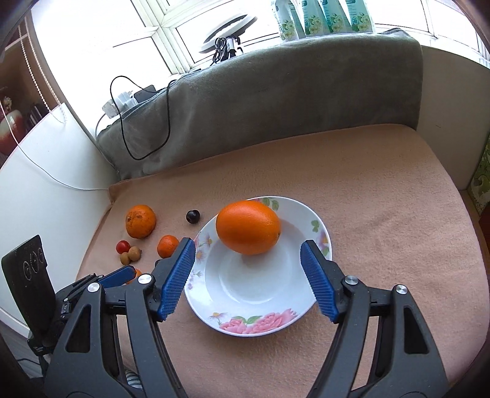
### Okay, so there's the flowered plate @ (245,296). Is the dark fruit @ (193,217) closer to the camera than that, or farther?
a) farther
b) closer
a) farther

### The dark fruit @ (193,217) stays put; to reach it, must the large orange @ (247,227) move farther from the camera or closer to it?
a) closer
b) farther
b) farther

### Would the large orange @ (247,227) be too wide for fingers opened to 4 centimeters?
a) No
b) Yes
b) Yes

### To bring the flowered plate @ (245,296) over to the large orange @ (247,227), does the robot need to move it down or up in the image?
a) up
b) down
a) up

